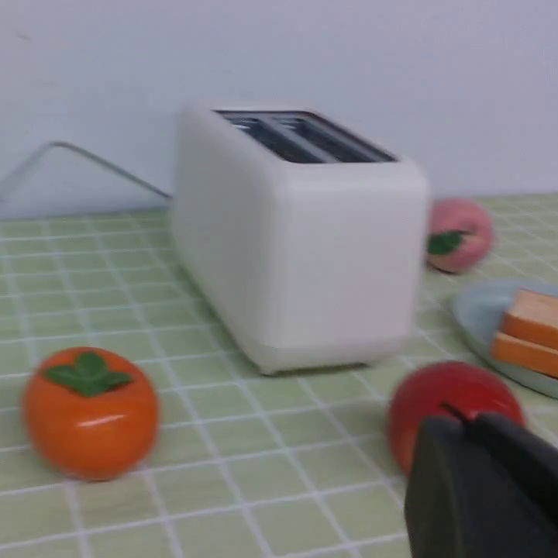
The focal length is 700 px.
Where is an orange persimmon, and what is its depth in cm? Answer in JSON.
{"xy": [90, 411], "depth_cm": 38.9}
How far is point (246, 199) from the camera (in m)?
0.468
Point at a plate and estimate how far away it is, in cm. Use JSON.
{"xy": [483, 301], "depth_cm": 65.2}
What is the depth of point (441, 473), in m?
0.099
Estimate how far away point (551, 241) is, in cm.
83.5
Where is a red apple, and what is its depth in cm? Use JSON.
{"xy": [452, 382], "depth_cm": 40.6}
